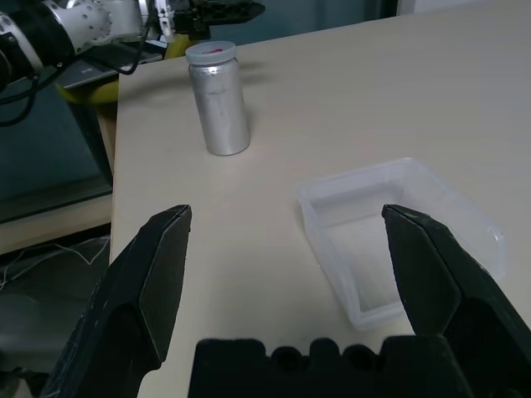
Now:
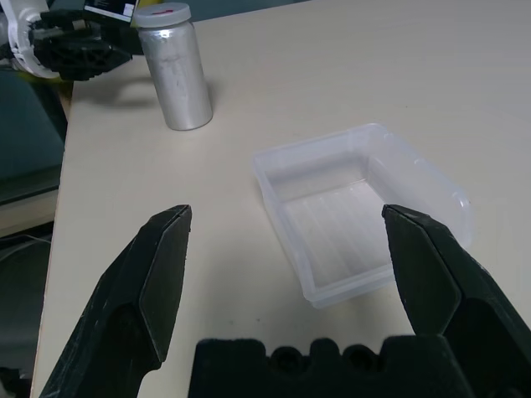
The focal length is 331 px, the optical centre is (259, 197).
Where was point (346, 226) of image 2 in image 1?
[384, 252]
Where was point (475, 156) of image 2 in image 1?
[509, 185]
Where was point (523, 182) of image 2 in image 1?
out of view
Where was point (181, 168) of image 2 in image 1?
[224, 193]
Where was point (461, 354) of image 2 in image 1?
on the gripper
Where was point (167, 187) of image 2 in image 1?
[212, 210]
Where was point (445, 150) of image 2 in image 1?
[478, 178]
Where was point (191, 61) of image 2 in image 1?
[235, 93]
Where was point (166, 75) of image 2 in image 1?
[211, 106]
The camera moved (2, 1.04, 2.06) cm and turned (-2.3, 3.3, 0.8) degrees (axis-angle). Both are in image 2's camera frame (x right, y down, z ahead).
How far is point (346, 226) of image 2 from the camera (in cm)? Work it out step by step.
In image 1: (384, 252)
Lens distortion: small
With the camera's turn undone = (384, 252) rotated by (2.3, -3.3, -0.8) degrees = (363, 236)
Shift in x = 363 - 346 = 17 px
Pixels from centre = 363 - 259 = 104 px
Depth = (focal length * move right - pixels from centre * move ahead) / shift = (331 * 2 - 104 * 2.06) / 17 = (662 - 214.24) / 17 = 447.76 / 17 = 26.3 cm
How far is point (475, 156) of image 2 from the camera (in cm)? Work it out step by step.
In image 1: (509, 185)
Lens distortion: small
With the camera's turn undone = (509, 185) rotated by (2.3, -3.3, -0.8) degrees = (481, 169)
Shift in y = 169 - 156 = 13 px
Pixels from centre = 169 - 197 = -28 px
Depth = (focal length * move down - pixels from centre * move ahead) / shift = (331 * 1.04 - (-28) * 2.06) / 13 = (344.24 - (-57.68)) / 13 = 401.92 / 13 = 30.9 cm
